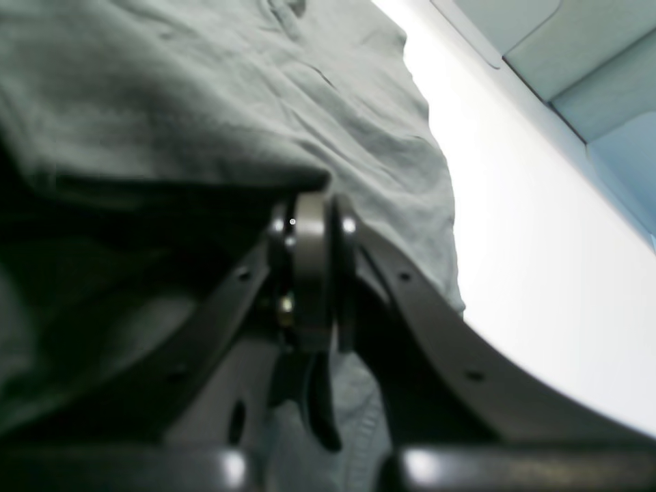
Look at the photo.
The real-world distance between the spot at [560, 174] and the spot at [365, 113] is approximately 13.7 inches.
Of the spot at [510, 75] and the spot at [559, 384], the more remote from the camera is the spot at [510, 75].
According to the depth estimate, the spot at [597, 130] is 23.5 inches from the camera.
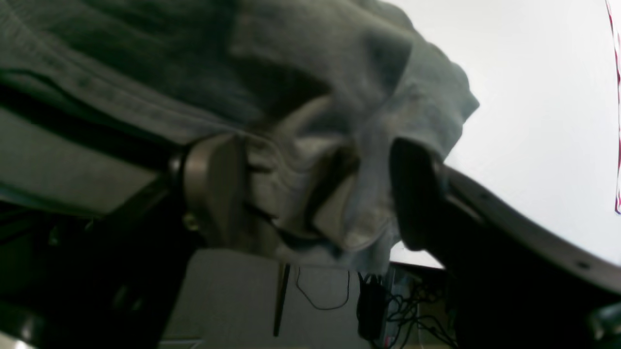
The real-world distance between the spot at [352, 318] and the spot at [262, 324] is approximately 16.2 inches.
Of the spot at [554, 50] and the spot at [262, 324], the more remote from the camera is the spot at [262, 324].
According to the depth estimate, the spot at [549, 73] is 11.3 inches from the camera.
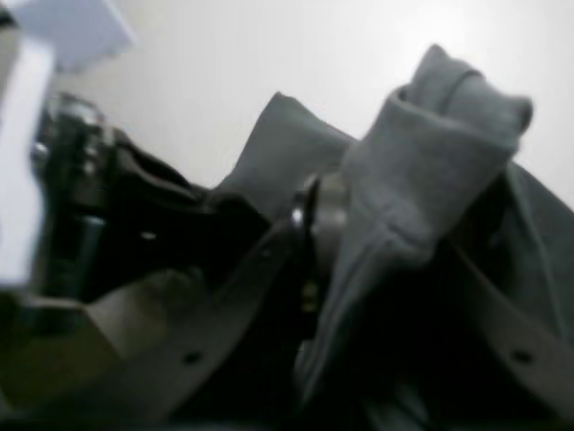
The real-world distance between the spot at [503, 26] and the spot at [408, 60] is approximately 2.1 inches.
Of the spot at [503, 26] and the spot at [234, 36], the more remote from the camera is the spot at [234, 36].
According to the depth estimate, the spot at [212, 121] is 10.7 inches from the camera.
